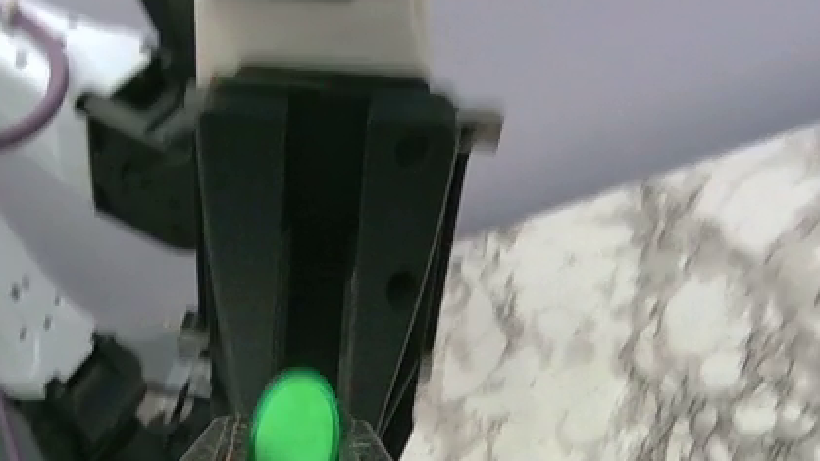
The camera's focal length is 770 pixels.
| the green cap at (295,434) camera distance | 13 cm |
